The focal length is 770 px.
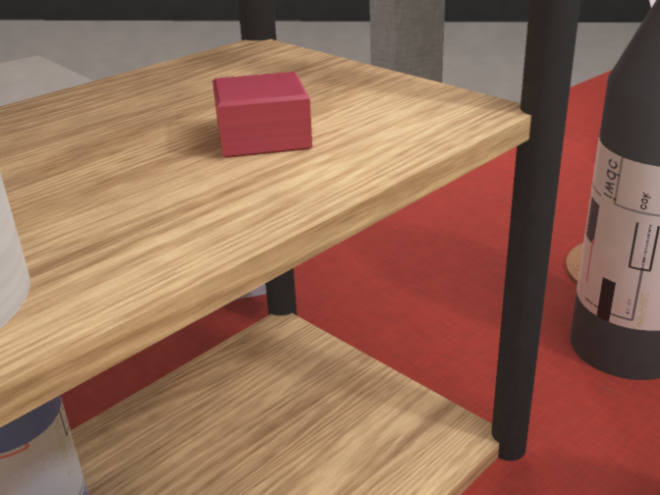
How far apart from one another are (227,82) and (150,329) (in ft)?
0.426

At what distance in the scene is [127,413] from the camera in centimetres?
46.8

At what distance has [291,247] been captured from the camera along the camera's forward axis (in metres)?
0.248

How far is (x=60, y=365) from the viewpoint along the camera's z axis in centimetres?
20.0

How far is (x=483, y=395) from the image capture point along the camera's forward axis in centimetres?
48.3

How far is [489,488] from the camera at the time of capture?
41.8cm

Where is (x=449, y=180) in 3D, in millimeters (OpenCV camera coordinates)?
(47, -27, 302)

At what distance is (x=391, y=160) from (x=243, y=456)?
216 millimetres

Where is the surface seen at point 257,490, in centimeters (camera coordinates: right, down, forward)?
(-3.8, 12.9, 41.1)

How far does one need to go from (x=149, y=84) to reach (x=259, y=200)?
14.7cm

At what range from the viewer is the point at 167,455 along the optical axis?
1.433ft

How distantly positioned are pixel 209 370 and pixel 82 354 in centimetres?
30.1

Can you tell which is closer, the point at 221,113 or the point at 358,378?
the point at 221,113

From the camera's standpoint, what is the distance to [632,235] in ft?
1.451

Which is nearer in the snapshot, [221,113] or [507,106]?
[221,113]

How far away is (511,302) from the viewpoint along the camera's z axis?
38.4cm
